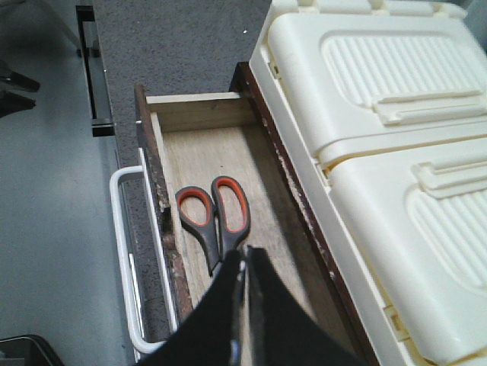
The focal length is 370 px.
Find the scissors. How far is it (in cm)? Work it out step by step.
Pixel: (203, 232)
Opposite edges: (193, 234), (247, 203)
Span in pixels = √((247 - 193)² + (234 - 203)²) = 62 px
True span ≈ 6.5 cm
Depth = focal length × true span / span in pixels = 370 × 6.5 / 62 = 38.8 cm
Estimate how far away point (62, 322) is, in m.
1.165
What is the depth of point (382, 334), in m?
0.244
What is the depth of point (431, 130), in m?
0.321
